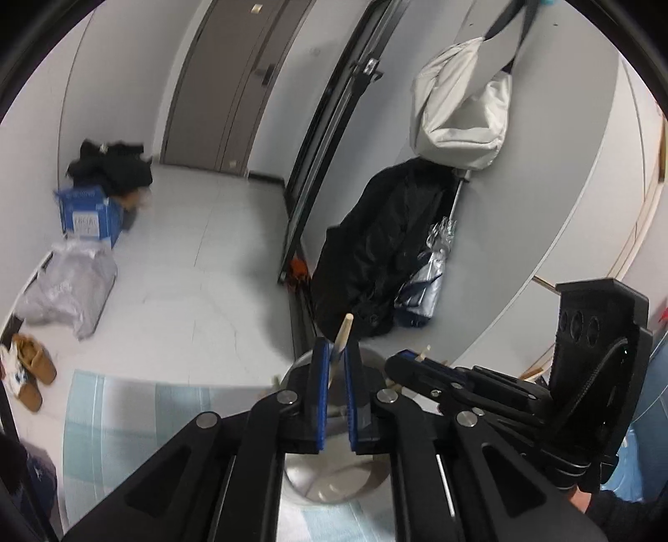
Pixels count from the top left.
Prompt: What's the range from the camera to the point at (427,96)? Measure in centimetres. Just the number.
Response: 26.4

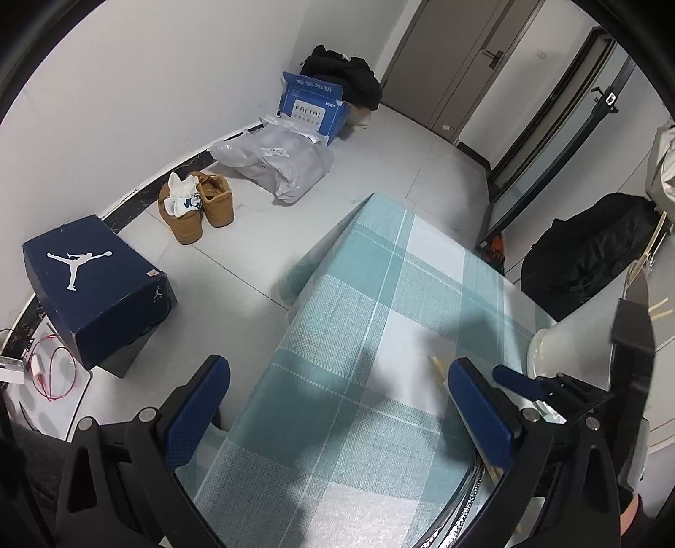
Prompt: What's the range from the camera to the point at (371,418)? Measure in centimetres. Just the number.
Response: 13.1

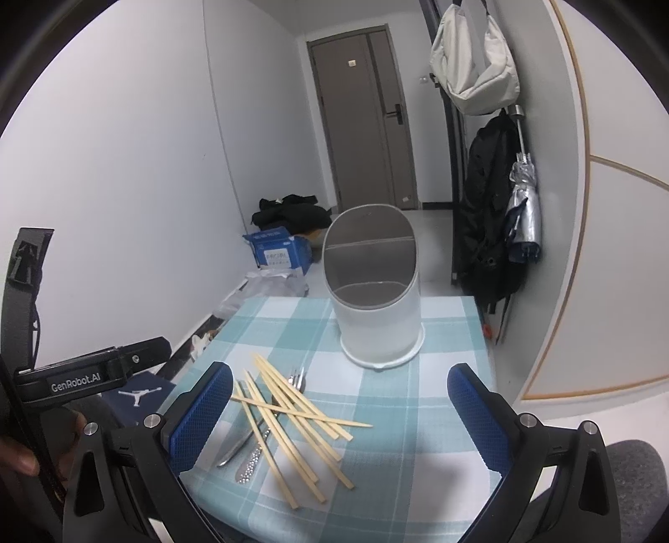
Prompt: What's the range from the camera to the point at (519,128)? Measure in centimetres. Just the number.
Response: 34.3

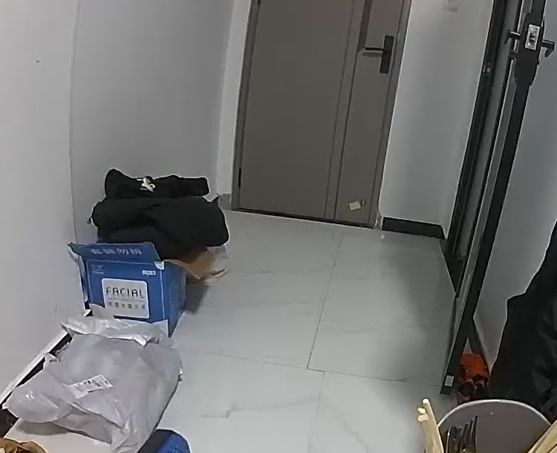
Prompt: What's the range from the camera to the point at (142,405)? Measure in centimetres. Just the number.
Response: 77.7

